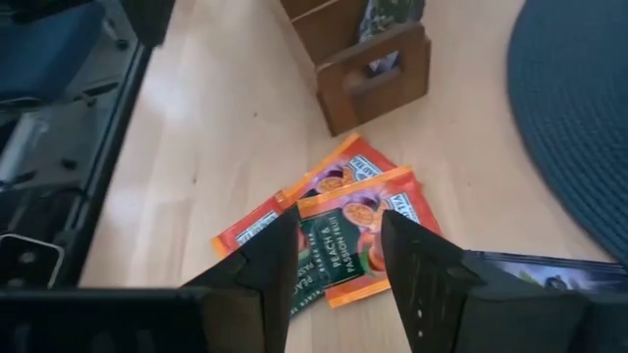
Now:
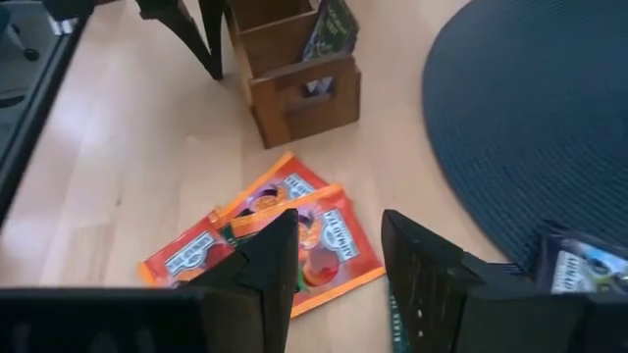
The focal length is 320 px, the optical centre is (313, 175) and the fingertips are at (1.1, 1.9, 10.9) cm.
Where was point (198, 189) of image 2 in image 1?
[265, 170]
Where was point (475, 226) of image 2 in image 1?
[568, 218]
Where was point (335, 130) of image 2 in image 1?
[403, 107]
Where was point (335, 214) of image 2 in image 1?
[402, 197]
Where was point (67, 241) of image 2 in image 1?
[153, 216]
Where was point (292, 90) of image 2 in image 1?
[356, 72]
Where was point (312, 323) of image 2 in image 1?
[381, 306]
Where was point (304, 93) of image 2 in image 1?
[368, 73]
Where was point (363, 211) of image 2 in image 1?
[433, 194]
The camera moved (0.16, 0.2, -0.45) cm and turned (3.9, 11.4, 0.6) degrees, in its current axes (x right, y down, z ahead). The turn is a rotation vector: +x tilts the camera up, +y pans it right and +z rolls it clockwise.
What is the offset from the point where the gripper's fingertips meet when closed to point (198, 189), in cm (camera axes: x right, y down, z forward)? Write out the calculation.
Same point in image 1: (265, 170)
Lens distortion: small
Corrected for the turn = (265, 170) rotated by (-3.9, -11.4, -0.6) degrees = (197, 193)
Disparity in y = 193 − 189 = 4 px, too small to triangulate
Estimated depth ≈ 23.8 cm
Right of the camera = (x − centre x) × depth ÷ focal length = (198 − 313) × 23.8 ÷ 320 = -8.6 cm
Down from the camera = (y − centre y) × depth ÷ focal length = (189 − 175) × 23.8 ÷ 320 = 1.0 cm
From the fingertips = (right, down, depth) − fingertips = (-8.6, 1.0, 23.8) − (1.1, 1.9, 10.9) = (-9.7, -0.9, 12.9) cm
If I closed now, would that point be between the fingertips? no
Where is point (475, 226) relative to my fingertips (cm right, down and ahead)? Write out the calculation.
Same point in image 1: (568, 218)
Lens distortion: small
Corrected for the turn = (568, 218) rotated by (-3.9, -11.4, -0.6) degrees = (480, 232)
Disparity in y = 232 − 226 = 6 px, too small to triangulate
Estimated depth ≈ 20.2 cm
Right of the camera = (x − centre x) × depth ÷ focal length = (475 − 313) × 20.2 ÷ 320 = 10.2 cm
Down from the camera = (y − centre y) × depth ÷ focal length = (226 − 175) × 20.2 ÷ 320 = 3.2 cm
From the fingertips = (right, down, depth) − fingertips = (10.2, 3.2, 20.2) − (1.1, 1.9, 10.9) = (9.1, 1.3, 9.3) cm
If I closed now, would that point be between the fingertips? no
